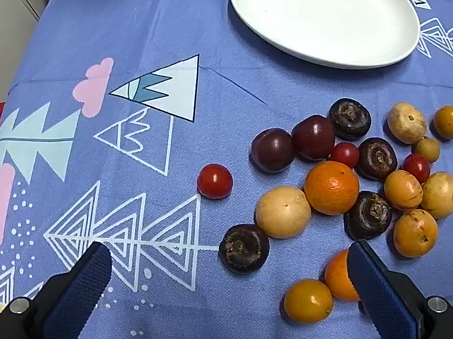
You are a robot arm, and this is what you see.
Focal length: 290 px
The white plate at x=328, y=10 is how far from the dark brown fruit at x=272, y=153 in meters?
0.241 m
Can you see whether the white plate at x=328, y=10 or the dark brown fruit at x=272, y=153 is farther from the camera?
the white plate
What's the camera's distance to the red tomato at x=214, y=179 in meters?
0.246 m
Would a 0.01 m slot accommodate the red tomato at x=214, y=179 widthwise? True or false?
false
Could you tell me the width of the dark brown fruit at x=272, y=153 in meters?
0.037 m
